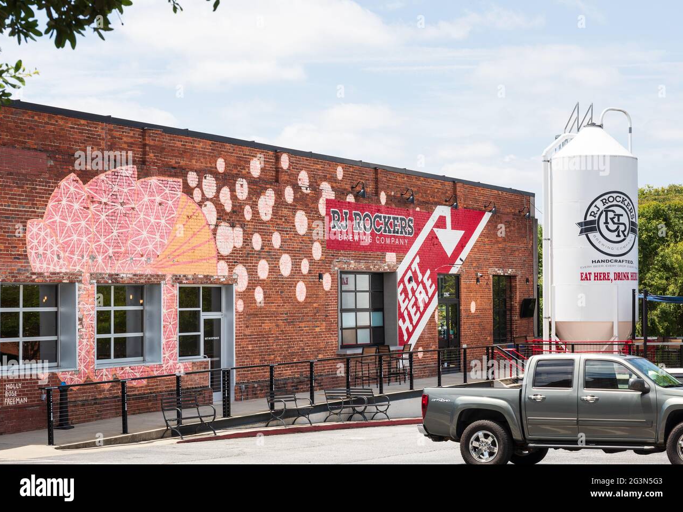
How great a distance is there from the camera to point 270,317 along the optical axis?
21.9 meters

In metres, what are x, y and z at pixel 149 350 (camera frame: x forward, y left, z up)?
(19.22, 4.27, -2.11)

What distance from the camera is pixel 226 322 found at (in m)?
20.9

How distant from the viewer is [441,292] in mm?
27782

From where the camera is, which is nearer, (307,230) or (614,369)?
(614,369)

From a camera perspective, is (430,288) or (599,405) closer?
(599,405)

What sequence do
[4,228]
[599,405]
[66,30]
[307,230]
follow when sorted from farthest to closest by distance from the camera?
[307,230]
[4,228]
[599,405]
[66,30]

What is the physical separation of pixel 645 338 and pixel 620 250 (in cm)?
293

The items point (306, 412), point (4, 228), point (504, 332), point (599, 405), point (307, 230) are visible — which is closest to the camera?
point (599, 405)

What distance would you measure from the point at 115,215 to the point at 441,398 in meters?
9.30

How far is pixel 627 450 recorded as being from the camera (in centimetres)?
1177

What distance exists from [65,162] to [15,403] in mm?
4837

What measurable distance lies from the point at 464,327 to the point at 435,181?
491 cm

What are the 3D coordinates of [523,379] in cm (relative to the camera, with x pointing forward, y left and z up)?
(1167, -246, -168)

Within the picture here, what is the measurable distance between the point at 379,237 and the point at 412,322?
2876 millimetres

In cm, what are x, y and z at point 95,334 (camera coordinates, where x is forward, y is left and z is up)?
(1784, 510, -162)

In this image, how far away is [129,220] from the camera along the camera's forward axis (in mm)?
18561

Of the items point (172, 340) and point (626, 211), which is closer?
point (172, 340)

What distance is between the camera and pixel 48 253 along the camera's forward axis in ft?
55.7

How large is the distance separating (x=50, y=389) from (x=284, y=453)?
458 centimetres

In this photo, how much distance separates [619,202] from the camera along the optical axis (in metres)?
24.6

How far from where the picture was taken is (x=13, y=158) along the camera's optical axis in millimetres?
16498

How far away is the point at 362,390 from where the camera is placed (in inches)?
767
